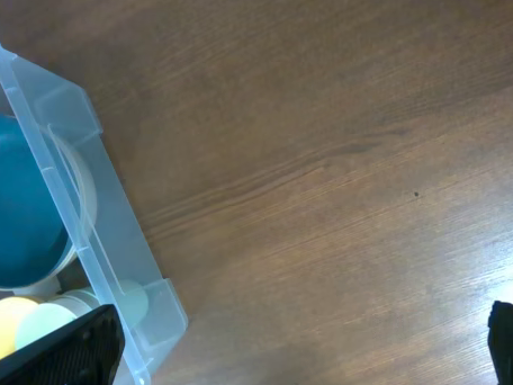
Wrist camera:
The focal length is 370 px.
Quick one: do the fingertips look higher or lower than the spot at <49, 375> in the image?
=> The fingertips are higher in the image.
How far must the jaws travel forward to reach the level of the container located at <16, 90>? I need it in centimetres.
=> 26.8 centimetres along the approach axis.
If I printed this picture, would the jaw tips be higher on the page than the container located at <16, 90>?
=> No.
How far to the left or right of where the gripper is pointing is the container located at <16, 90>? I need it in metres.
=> Best guess: 0.261 metres to the left.
